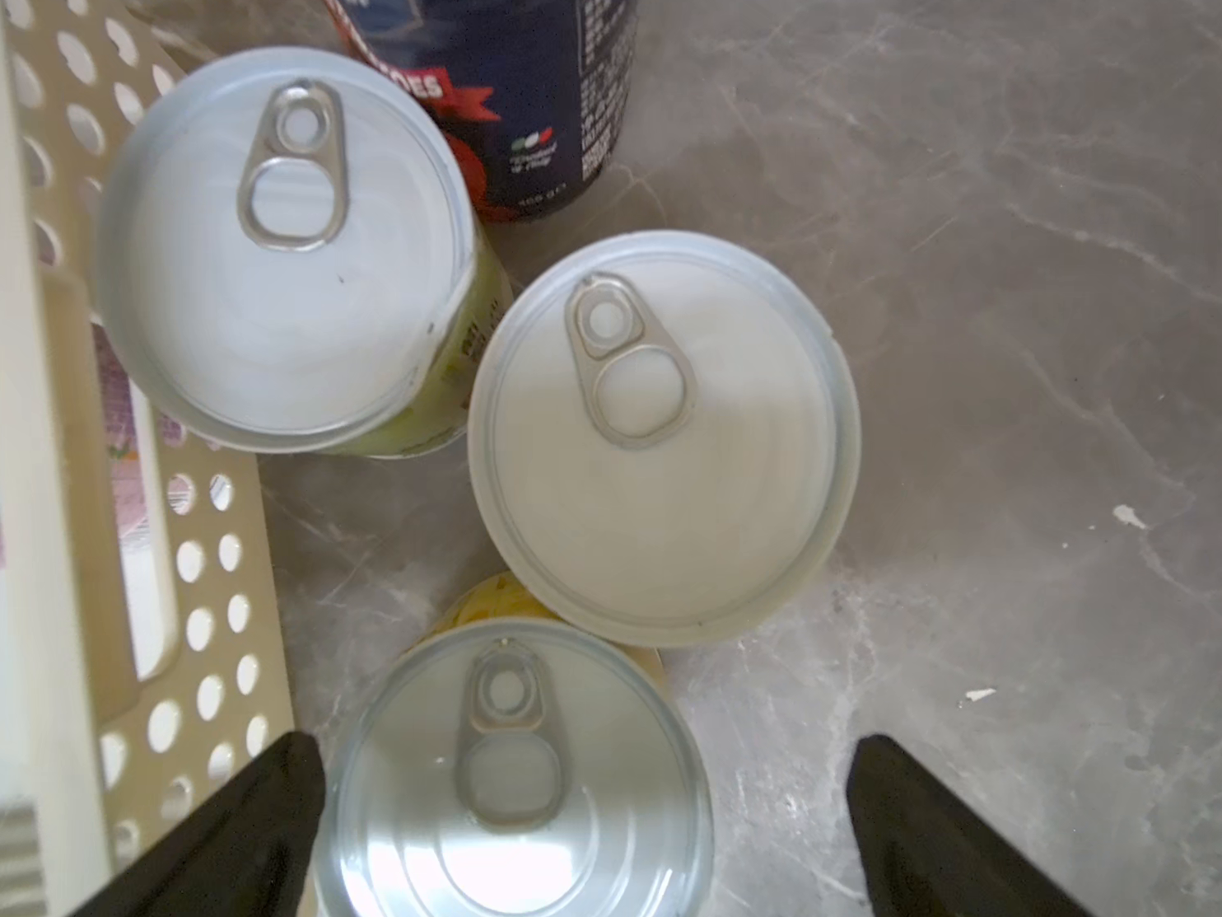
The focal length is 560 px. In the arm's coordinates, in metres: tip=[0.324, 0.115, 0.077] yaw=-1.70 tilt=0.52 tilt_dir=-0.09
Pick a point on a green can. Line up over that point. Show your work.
Green can: pixel (289, 249)
Where the gripper would land: (579, 734)
Gap right in the image ≈ -0.059 m
Gap up in the image ≈ 0.087 m
Image right, in the arm's axes = (cos(yaw), sin(yaw)) = (cos(-1.70), sin(-1.70)) = (-0.129, -0.992)
Image up, in the arm's axes = (-sin(yaw), cos(yaw)) = (0.992, -0.129)
Move = gap right * image right + gap up * image up = -0.059 * (-0.129, -0.992) + 0.087 * (0.992, -0.129) = (0.094, 0.047) m
Goal = tip + move = (0.324, 0.115) + (0.094, 0.047) = (0.418, 0.162) m
Length of the move = sqrt(0.094^2 + 0.047^2) = 0.105 m
Lined up before the move (within 0.02 m)? 0.105 >= 0.02, so no
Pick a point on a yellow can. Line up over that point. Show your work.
Yellow can: pixel (510, 806)
Where the gripper would land: (579, 734)
Gap right in the image ≈ -0.014 m
Gap up in the image ≈ -0.012 m
Image right, in the arm's axes = (cos(yaw), sin(yaw)) = (cos(-1.70), sin(-1.70)) = (-0.129, -0.992)
Image up, in the arm's axes = (-sin(yaw), cos(yaw)) = (0.992, -0.129)
Move = gap right * image right + gap up * image up = -0.014 * (-0.129, -0.992) + (-0.012) * (0.992, -0.129) = (-0.010, 0.015) m
Goal = tip + move = (0.324, 0.115) + (-0.010, 0.015) = (0.314, 0.130) m
Length of the move = sqrt((-0.010)^2 + 0.015^2) = 0.018 m
Lined up before the move (within 0.02 m)? 0.018 < 0.02, so yes
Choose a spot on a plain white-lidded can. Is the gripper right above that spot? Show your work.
Plain white-lidded can: pixel (663, 437)
Where the gripper would land: (579, 734)
Gap right in the image ≈ 0.015 m
Gap up in the image ≈ 0.053 m
Image right, in the arm's axes = (cos(yaw), sin(yaw)) = (cos(-1.70), sin(-1.70)) = (-0.129, -0.992)
Image up, in the arm's axes = (-sin(yaw), cos(yaw)) = (0.992, -0.129)
Move = gap right * image right + gap up * image up = 0.015 * (-0.129, -0.992) + 0.053 * (0.992, -0.129) = (0.051, -0.022) m
Goal = tip + move = (0.324, 0.115) + (0.051, -0.022) = (0.375, 0.093) m
Length of the move = sqrt(0.051^2 + (-0.022)^2) = 0.056 m
Lined up (within 0.02 m)? 0.056 >= 0.02, so no
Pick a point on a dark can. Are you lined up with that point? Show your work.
Dark can: pixel (520, 78)
Where the gripper would land: (579, 734)
Gap right in the image ≈ -0.013 m
Gap up in the image ≈ 0.118 m
Image right, in the arm's axes = (cos(yaw), sin(yaw)) = (cos(-1.70), sin(-1.70)) = (-0.129, -0.992)
Image up, in the arm's axes = (-sin(yaw), cos(yaw)) = (0.992, -0.129)
Move = gap right * image right + gap up * image up = -0.013 * (-0.129, -0.992) + 0.118 * (0.992, -0.129) = (0.119, -0.002) m
Goal = tip + move = (0.324, 0.115) + (0.119, -0.002) = (0.443, 0.113) m
Length of the move = sqrt(0.119^2 + (-0.002)^2) = 0.119 m
Lined up (within 0.02 m)? 0.119 >= 0.02, so no
